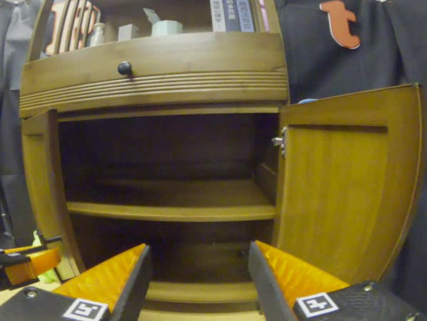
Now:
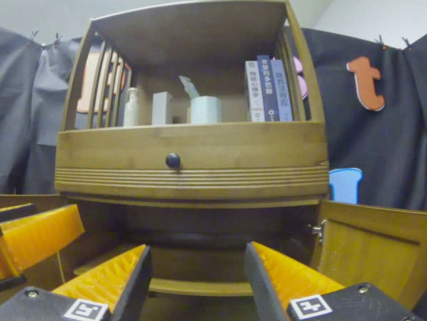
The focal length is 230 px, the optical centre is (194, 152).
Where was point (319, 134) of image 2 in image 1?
[276, 43]
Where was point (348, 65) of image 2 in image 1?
[320, 5]
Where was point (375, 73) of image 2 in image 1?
[351, 16]
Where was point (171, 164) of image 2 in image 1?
[123, 72]
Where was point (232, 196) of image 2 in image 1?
[184, 100]
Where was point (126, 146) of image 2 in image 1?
[82, 64]
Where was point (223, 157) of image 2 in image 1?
[174, 63]
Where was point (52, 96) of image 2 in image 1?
[23, 44]
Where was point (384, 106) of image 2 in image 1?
[359, 46]
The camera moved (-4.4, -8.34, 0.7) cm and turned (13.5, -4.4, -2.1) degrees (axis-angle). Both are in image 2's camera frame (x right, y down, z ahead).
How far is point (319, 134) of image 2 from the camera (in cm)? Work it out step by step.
In image 1: (276, 43)
Lens distortion: too large to triangulate
Depth by eye ~ 33.8 cm
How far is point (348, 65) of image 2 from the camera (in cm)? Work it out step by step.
In image 1: (320, 5)
Lens distortion: too large to triangulate
Depth by eye ~ 75.7 cm
